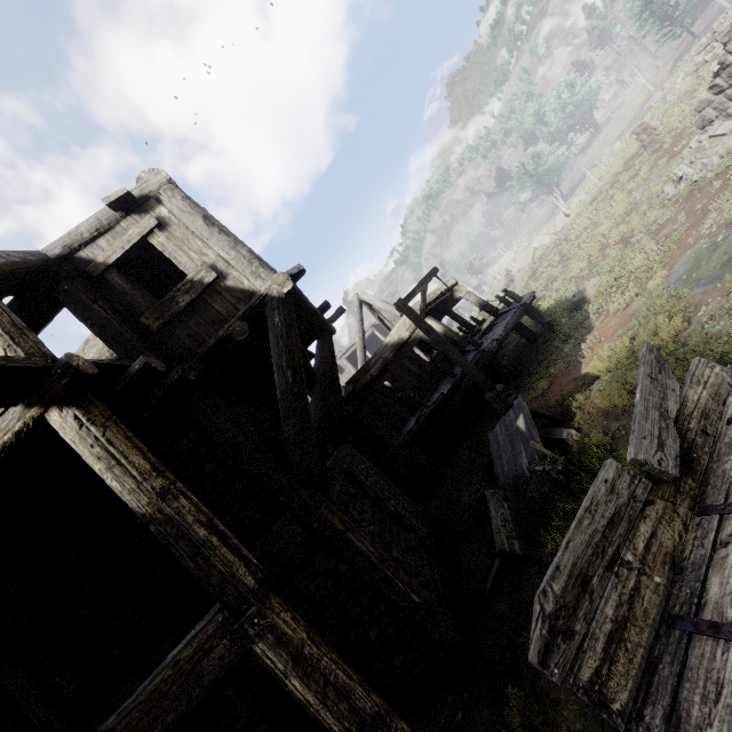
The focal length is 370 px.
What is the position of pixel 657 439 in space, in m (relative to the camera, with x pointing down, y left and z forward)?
(0.58, -2.28, 2.86)

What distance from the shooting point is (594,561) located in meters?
2.48

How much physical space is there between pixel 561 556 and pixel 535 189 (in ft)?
215

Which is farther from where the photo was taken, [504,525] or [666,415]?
[504,525]

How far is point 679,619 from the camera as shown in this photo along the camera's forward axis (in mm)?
2176

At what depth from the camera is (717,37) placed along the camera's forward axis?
33.0ft

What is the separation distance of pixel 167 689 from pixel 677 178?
60.9ft

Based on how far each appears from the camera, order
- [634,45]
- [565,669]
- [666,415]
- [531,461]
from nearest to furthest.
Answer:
[565,669] → [666,415] → [531,461] → [634,45]

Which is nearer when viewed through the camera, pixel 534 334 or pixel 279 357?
pixel 279 357

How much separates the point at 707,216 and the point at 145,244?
12558 mm

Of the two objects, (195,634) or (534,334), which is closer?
(195,634)

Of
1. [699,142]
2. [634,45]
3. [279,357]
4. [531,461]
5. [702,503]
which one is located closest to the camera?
[702,503]

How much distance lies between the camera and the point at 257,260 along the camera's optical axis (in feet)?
18.9

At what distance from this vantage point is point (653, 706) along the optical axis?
78.0 inches

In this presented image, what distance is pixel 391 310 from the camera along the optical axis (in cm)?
1691

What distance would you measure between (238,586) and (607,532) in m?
2.96

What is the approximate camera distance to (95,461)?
10.9ft

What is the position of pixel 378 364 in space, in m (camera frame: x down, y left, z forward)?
(-0.08, -0.53, 16.11)

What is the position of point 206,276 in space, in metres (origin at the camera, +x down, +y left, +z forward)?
(-1.41, 2.51, 5.75)

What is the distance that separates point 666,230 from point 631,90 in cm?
9106

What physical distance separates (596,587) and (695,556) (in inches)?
26.3

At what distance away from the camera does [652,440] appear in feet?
9.37

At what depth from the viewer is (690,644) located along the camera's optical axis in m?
2.05
